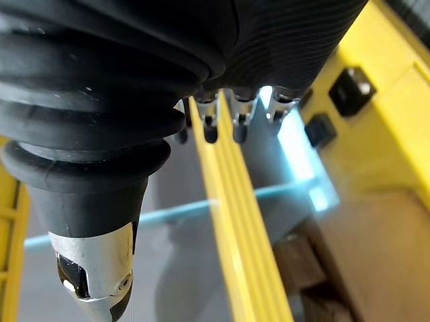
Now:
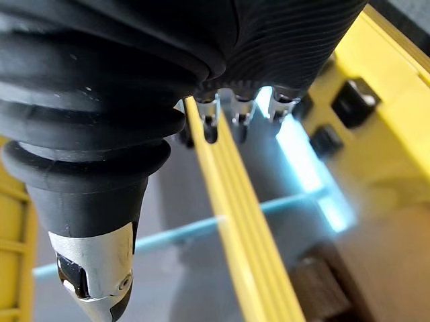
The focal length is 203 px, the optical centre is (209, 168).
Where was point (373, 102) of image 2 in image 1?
[369, 91]
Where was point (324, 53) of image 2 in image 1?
on the gripper
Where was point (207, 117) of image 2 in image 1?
on the gripper
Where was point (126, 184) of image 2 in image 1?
on the gripper
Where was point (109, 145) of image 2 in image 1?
on the gripper
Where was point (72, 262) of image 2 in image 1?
on the gripper
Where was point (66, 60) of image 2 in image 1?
on the gripper
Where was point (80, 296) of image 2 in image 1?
on the gripper
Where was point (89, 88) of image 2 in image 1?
on the gripper
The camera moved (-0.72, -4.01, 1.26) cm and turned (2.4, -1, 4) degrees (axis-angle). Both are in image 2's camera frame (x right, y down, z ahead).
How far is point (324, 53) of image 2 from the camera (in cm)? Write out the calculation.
In image 1: it moves with the camera, so can't triangulate
Depth by eye: about 8.5 cm
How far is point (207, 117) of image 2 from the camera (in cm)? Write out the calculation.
In image 1: it moves with the camera, so can't triangulate
Depth by eye: about 16.8 cm
